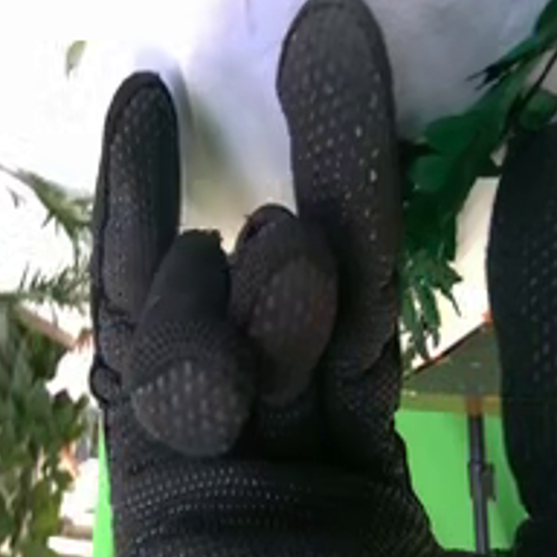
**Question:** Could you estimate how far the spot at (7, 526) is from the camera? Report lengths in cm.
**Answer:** 219.5 centimetres

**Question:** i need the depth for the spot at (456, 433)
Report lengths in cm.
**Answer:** 130.5 centimetres

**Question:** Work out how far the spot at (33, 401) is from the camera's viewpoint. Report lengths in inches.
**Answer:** 88.8 inches

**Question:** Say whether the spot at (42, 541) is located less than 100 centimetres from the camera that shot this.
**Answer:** no

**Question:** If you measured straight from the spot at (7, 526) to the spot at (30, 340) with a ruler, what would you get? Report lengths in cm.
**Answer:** 71.7 centimetres

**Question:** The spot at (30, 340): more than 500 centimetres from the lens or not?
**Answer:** no

